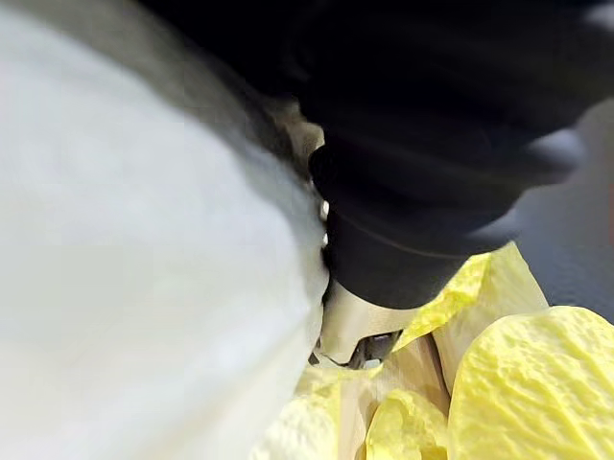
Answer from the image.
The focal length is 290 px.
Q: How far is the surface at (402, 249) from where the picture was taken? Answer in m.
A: around 0.062 m
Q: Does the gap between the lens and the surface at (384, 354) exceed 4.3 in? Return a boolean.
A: false
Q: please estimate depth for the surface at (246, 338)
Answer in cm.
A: around 6.0 cm
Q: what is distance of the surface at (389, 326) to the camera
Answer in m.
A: around 0.078 m
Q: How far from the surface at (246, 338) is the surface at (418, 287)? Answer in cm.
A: around 4.1 cm
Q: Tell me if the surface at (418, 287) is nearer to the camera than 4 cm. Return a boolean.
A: false
